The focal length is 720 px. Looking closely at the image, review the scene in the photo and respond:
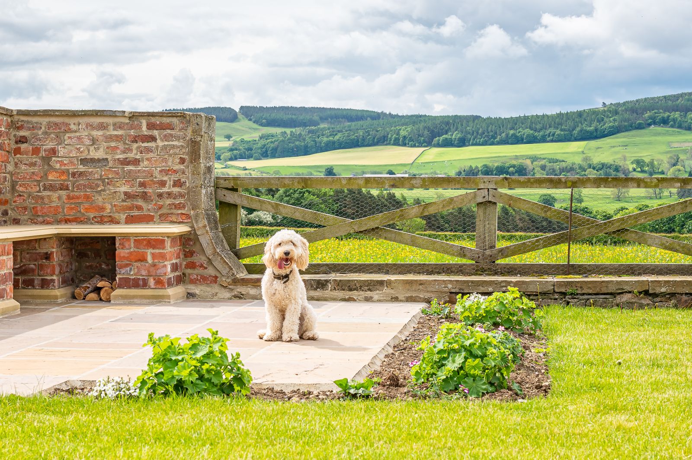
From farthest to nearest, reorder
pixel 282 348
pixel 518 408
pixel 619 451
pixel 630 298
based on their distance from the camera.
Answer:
pixel 630 298 → pixel 282 348 → pixel 518 408 → pixel 619 451

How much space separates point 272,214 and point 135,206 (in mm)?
1561

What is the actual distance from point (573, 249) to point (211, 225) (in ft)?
13.4

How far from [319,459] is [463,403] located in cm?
113

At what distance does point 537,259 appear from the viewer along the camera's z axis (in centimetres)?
821

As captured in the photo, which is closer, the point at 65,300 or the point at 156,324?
the point at 156,324

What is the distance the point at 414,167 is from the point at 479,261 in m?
32.2

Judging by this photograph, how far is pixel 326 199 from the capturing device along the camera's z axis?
8.26 meters

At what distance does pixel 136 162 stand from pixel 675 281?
19.4ft

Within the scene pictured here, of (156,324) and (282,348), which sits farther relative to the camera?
(156,324)

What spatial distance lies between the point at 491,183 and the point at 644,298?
2.01 m

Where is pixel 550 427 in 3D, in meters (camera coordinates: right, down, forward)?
(0.99, 0.96, 3.48)

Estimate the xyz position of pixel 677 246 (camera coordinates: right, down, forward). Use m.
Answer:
(3.63, 0.18, 7.88)

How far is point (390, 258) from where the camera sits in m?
8.44

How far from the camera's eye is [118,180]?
7.98 meters

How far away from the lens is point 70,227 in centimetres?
777

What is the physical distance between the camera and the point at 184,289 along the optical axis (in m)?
8.04

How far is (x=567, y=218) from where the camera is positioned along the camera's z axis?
7965mm

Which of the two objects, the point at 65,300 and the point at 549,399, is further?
the point at 65,300

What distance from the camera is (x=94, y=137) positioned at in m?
7.99

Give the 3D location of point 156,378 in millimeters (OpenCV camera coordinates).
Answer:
(-1048, 824, 3977)

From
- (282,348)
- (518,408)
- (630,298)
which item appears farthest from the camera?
(630,298)

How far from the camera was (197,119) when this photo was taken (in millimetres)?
7926
